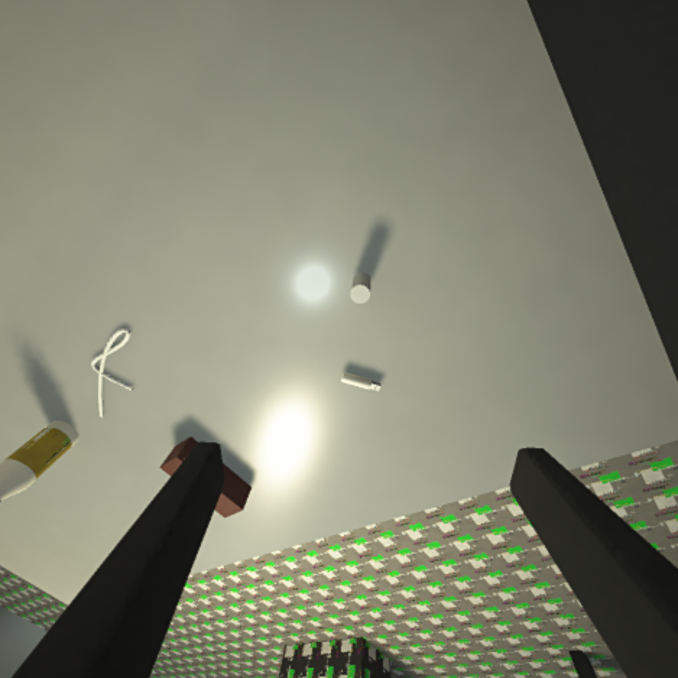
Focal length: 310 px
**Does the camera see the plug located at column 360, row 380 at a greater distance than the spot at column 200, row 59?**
yep

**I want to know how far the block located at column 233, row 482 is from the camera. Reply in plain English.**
Roughly 20.2 in.

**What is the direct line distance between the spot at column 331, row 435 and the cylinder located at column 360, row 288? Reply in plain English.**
Roughly 9.6 in.

